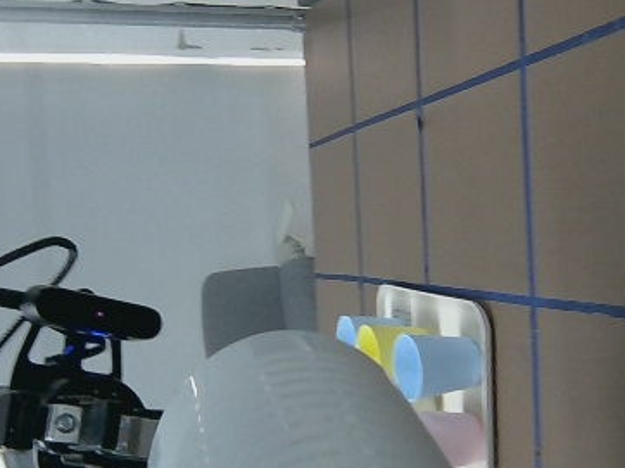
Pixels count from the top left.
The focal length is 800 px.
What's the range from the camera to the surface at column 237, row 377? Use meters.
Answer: Roughly 0.177 m.
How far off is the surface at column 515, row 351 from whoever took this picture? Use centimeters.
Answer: Close to 85.0 cm.
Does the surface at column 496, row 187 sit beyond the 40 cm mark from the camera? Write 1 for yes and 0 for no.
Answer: 1
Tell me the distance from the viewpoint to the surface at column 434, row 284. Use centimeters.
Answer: Roughly 102.8 cm from the viewpoint.
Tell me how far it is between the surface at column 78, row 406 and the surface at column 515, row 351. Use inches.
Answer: Best guess: 22.4 in.
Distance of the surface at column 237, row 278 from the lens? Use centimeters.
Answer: 225.4 cm from the camera.
